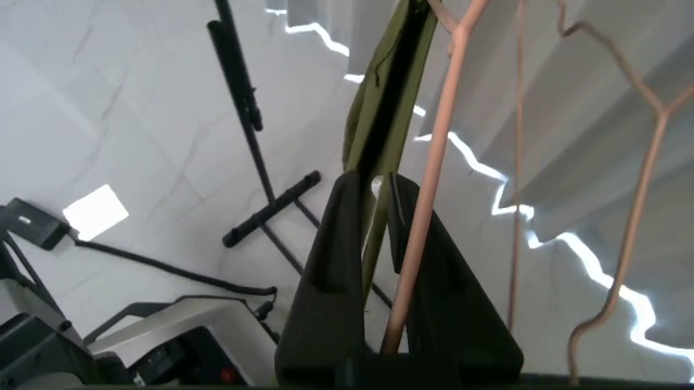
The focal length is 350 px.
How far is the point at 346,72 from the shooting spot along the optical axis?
1449 millimetres

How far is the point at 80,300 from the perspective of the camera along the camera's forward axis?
102.9 cm

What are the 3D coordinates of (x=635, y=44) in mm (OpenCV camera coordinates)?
(584, -298, 695)

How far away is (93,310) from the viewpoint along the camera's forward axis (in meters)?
1.019

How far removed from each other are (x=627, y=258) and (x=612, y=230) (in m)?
0.110

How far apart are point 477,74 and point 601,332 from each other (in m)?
0.882

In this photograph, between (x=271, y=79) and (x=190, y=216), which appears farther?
(x=271, y=79)

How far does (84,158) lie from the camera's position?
1232 mm

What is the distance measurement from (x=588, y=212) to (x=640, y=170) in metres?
0.196

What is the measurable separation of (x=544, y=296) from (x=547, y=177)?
15.08 inches

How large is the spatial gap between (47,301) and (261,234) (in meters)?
0.749

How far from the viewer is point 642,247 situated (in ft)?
3.145

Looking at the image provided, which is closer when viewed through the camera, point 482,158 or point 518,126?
point 518,126

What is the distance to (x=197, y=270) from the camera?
1089mm

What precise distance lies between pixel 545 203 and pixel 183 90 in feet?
4.515

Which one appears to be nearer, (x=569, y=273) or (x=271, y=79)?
(x=569, y=273)

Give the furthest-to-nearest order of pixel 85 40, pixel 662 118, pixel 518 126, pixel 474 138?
pixel 85 40 > pixel 474 138 > pixel 518 126 > pixel 662 118

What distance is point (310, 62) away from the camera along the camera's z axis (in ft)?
4.824

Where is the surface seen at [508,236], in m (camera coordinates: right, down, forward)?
(0.550, 0.146, 1.179)

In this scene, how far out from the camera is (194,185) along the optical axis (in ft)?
3.975

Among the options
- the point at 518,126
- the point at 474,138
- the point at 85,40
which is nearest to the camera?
the point at 518,126

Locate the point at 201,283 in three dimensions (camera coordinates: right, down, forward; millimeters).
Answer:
(-442, 276, 1071)

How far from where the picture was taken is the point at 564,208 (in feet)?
3.404
